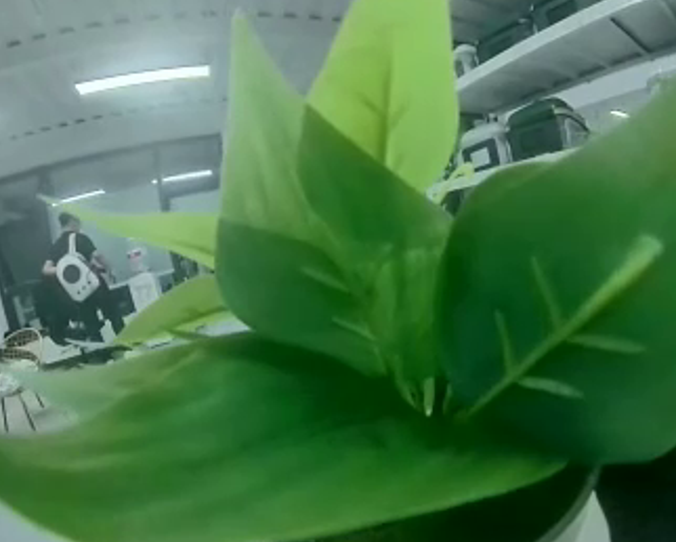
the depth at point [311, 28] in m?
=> 2.55 m
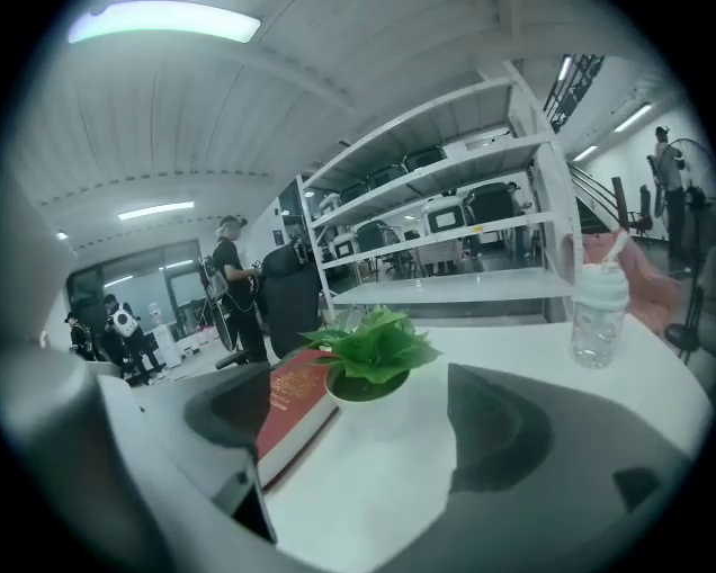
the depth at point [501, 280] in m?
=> 1.03 m
